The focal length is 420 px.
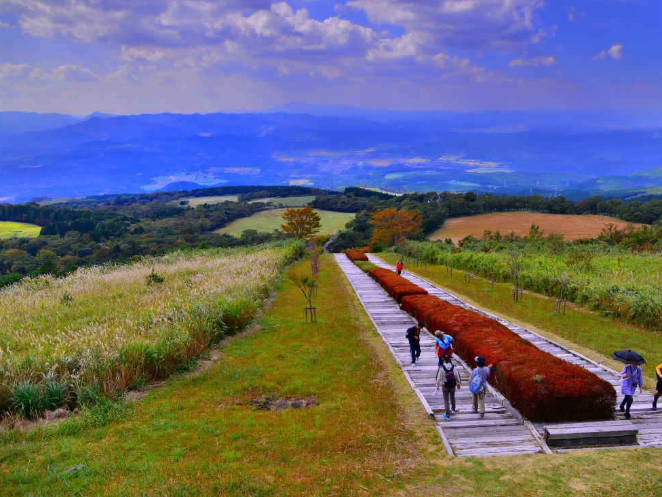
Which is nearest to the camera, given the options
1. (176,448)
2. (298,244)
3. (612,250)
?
(176,448)

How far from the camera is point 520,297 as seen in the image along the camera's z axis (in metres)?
23.4

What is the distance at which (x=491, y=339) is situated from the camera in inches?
464

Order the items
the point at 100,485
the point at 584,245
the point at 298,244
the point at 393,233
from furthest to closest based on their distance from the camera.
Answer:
the point at 393,233 → the point at 298,244 → the point at 584,245 → the point at 100,485

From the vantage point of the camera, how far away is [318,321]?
1909cm

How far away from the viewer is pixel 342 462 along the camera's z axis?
7.72m

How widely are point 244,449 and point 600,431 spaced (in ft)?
22.1

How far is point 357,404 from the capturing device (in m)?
10.3

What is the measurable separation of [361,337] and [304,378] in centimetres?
478

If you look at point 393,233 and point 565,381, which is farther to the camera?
point 393,233

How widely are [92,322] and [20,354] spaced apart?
3.12 m

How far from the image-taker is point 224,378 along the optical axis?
12.3 meters

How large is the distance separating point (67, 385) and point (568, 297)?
2156cm

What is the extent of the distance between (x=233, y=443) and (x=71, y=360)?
18.3 ft

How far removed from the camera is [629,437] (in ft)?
25.8

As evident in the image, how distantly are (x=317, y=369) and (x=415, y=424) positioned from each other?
14.2 feet

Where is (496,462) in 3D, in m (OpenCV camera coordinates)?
(2.94, 3.80, 7.49)

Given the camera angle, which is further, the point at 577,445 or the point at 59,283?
the point at 59,283

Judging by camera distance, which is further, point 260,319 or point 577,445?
point 260,319

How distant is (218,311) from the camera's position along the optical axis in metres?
16.5

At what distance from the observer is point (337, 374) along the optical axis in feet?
40.9

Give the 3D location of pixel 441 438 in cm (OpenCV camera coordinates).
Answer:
(221, 377, 842)

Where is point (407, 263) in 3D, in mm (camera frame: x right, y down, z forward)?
(8499, 1629, 46647)
